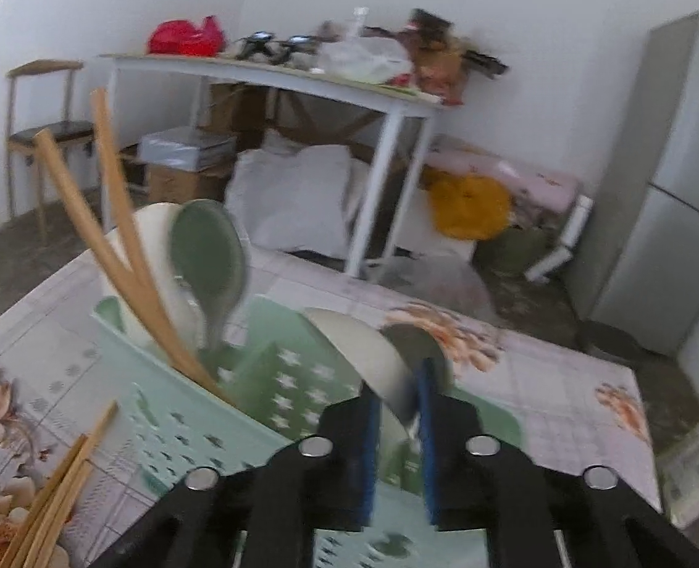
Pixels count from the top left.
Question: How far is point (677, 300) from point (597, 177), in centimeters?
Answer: 80.2 cm

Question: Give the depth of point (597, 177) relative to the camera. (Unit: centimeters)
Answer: 168.2 cm

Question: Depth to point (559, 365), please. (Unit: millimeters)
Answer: 424 mm

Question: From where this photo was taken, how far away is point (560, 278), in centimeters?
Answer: 188.8 cm

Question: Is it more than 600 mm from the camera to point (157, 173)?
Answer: yes

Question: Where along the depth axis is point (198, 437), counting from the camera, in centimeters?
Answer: 14.0 cm

